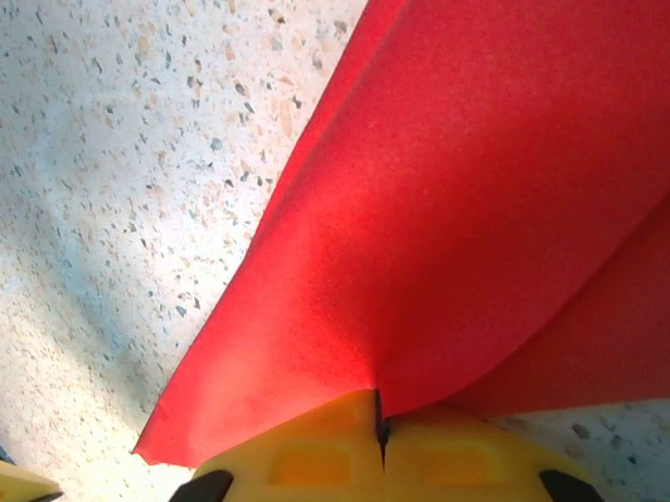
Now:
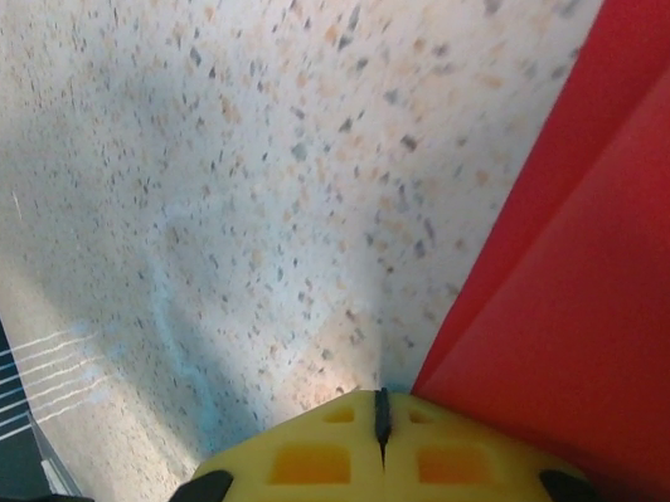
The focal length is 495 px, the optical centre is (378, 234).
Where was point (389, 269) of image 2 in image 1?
[280, 21]
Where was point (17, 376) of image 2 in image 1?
out of view
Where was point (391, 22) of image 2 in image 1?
out of view
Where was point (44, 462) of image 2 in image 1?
out of view
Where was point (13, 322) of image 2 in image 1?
out of view
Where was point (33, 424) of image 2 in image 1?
out of view
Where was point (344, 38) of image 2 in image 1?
out of view
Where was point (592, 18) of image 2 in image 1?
out of view
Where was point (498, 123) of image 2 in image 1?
out of view
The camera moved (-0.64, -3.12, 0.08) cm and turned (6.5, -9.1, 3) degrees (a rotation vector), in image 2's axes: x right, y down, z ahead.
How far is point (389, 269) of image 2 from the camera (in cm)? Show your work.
Same point in image 1: (280, 21)
Lens distortion: small
Without the rotation = (280, 21) rotated by (-6.5, 9.1, -3) degrees = (353, 91)
Disparity in y = 91 - 269 = -178 px
Pixels from centre = 91 - 234 = -143 px
Depth = (focal length * move down - pixels from centre * move ahead) / disparity = (495 * (-3.12) - (-143) * 0.08) / (-178) = (-1544.4 - (-11.44)) / (-178) = -1532.96 / (-178) = 8.6 cm
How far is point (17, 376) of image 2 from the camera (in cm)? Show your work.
Same point in image 1: out of view, so can't triangulate
Depth: about 62.5 cm
